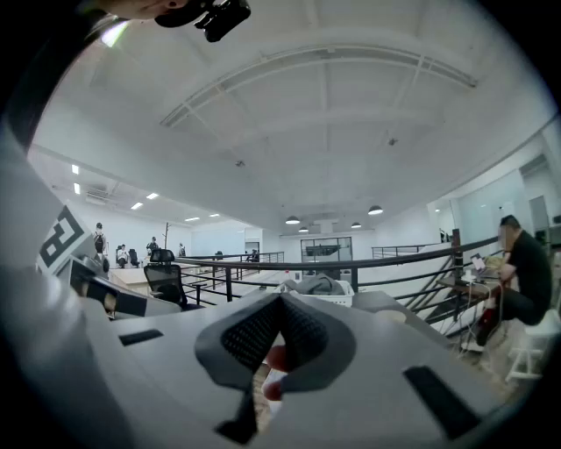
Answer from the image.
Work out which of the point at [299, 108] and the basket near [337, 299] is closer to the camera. The basket near [337, 299], by the look of it.
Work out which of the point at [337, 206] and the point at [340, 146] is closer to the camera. The point at [340, 146], by the look of it.
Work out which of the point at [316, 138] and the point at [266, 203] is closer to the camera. The point at [316, 138], by the look of it.
